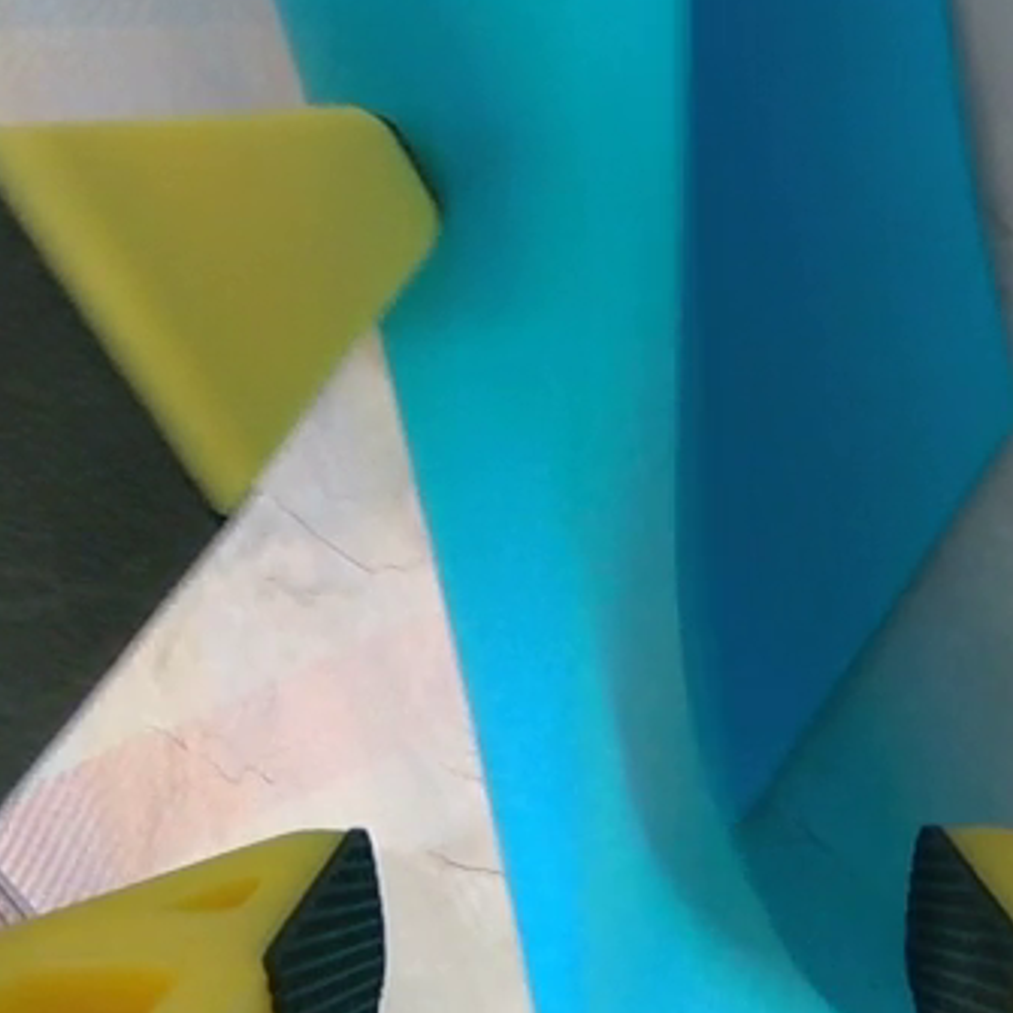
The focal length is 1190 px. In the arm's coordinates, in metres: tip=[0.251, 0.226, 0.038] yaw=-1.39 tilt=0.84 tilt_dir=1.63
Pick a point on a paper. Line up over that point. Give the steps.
Paper: at (579, 315)
Where the gripper would land: (875, 734)
Error right in the picture ~ -0.036 m
Error up in the picture ~ 0.034 m
Picture right, in the arm's axes = (cos(yaw), sin(yaw)) = (cos(-1.39), sin(-1.39)) = (0.180, -0.984)
Picture up, in the arm's axes = (-sin(yaw), cos(yaw)) = (0.984, 0.180)
Move = error right * picture right + error up * picture up = -0.036 * (0.180, -0.984) + 0.034 * (0.984, 0.180) = (0.027, 0.042) m
New position = tip + move = (0.251, 0.226) + (0.027, 0.042) = (0.278, 0.268) m
Length of the move = sqrt(0.027**2 + 0.042**2) = 0.050 m
Lined up already (within 0.02 m)? 0.050 >= 0.02, so no
